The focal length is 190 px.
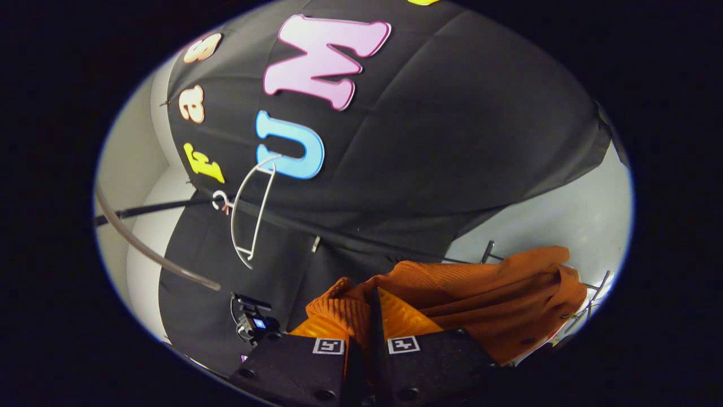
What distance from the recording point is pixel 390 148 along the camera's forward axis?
55.2 cm

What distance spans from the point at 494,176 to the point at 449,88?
43.3cm

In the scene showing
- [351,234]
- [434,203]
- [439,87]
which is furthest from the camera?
[351,234]

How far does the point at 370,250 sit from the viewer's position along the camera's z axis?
113.7 centimetres

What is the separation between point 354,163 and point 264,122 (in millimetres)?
374

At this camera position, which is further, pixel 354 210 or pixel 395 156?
pixel 354 210

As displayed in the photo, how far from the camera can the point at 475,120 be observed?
393 millimetres

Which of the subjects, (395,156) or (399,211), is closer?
(395,156)

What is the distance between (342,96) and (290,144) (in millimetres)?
279

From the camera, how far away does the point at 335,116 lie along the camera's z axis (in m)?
0.471

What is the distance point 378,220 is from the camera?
96.7cm

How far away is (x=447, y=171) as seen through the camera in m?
0.597

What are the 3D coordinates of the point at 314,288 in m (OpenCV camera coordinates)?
(-0.333, 0.630, 1.099)

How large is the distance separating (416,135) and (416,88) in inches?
6.86

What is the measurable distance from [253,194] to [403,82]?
0.955 m

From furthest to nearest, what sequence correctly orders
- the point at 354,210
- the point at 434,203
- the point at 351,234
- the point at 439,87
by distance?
the point at 351,234 > the point at 354,210 > the point at 434,203 > the point at 439,87

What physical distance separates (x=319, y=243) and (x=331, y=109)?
2.834 ft

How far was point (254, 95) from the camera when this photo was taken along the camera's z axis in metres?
0.394

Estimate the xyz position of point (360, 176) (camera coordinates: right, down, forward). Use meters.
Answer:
(-0.009, -0.136, 0.676)

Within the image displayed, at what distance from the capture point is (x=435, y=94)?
0.359 meters

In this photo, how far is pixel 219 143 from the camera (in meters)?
0.579

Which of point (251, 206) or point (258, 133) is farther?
point (251, 206)

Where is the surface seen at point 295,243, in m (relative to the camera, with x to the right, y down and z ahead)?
(-0.414, 0.256, 1.042)
